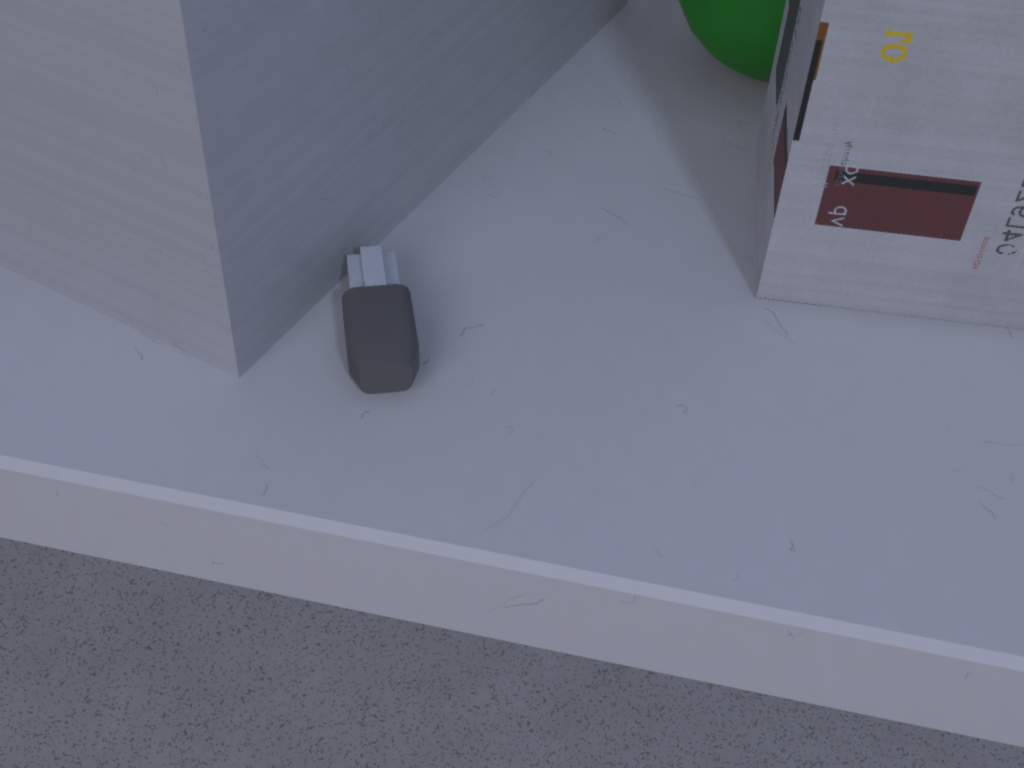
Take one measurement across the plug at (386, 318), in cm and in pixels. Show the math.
Real size ≈ 1.6 cm
Endpoints: (344, 323), (413, 315)
Size in pixels = √((413 - 344)² + (323 - 315)²) = 69 px
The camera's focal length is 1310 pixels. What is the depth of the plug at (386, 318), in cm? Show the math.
Distance = focal length · real size / size in pixels = 1310 · 1.6 / 69 = 30.4 cm
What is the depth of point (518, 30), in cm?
35.6
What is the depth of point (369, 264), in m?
0.31
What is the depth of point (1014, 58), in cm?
26.8
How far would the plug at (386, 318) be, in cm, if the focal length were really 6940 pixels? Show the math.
Distance = focal length · real size / size in pixels = 6940 · 1.6 / 69 = 160.9 cm
